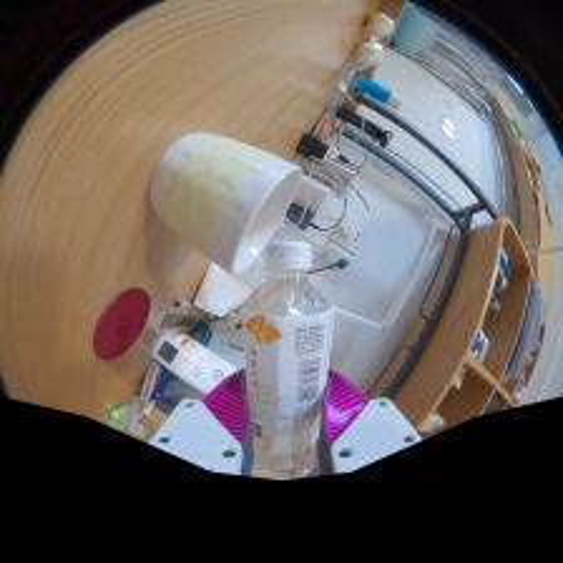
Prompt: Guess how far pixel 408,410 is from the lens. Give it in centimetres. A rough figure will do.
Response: 36 cm

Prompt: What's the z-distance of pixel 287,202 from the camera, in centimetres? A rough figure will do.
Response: 18 cm

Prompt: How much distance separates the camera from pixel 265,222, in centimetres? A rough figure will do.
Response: 19 cm

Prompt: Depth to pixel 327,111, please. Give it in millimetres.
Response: 353 mm

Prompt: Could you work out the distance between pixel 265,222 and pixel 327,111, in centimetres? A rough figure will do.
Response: 37 cm

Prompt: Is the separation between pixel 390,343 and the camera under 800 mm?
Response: yes

